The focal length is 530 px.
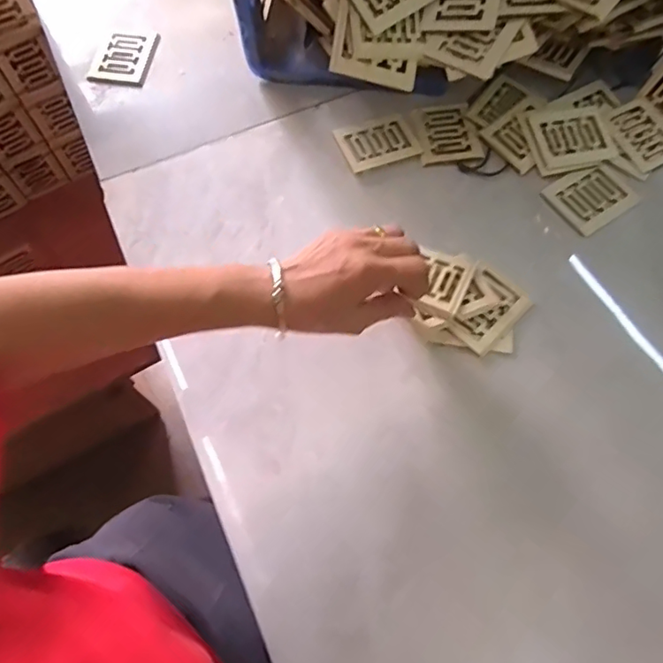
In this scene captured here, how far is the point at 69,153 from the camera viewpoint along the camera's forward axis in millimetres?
791

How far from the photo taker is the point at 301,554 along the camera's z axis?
1.354ft

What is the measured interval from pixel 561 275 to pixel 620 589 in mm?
271

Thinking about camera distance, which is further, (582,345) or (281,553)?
(582,345)

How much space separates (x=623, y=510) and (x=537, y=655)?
0.425 feet

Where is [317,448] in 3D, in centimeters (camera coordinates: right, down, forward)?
(-1.2, 9.9, 44.6)

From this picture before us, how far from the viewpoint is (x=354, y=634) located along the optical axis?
38.8 cm

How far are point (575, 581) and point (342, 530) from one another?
18.2 centimetres

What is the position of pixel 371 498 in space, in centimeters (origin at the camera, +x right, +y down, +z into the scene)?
(3.3, 13.5, 42.8)

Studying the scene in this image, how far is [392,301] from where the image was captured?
0.405m

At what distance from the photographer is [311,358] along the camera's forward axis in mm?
479

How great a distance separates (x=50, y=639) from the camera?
0.228 meters

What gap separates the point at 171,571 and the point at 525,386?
32.7cm

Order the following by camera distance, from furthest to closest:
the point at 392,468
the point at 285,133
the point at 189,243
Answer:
1. the point at 285,133
2. the point at 189,243
3. the point at 392,468

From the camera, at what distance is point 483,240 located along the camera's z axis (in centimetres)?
52.7

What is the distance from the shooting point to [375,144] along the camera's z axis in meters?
0.564

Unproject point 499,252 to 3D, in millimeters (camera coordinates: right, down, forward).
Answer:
(165, -78, 521)

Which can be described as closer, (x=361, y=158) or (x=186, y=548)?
(x=186, y=548)

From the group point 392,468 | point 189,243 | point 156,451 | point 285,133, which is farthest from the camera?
point 156,451

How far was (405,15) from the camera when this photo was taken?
0.479 m

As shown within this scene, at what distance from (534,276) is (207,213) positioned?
0.328 m

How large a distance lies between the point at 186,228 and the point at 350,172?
0.178 m

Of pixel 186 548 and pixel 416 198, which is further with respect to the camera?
pixel 416 198
